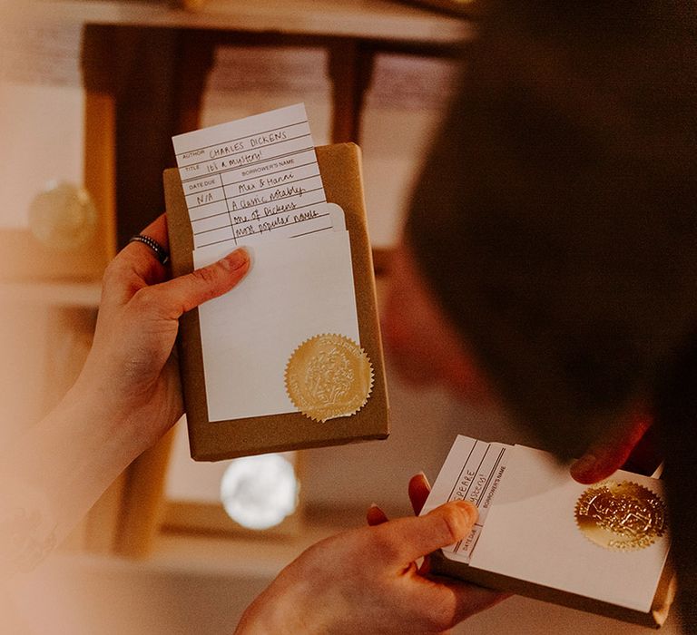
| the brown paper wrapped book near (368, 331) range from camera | 59.8cm. |
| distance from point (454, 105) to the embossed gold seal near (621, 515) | 27.5cm. |
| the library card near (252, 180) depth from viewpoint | 60.0cm. |
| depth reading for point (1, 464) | 64.2cm. |
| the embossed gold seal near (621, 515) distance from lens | 59.8cm. |
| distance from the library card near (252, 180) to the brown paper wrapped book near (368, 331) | 10.6cm. |
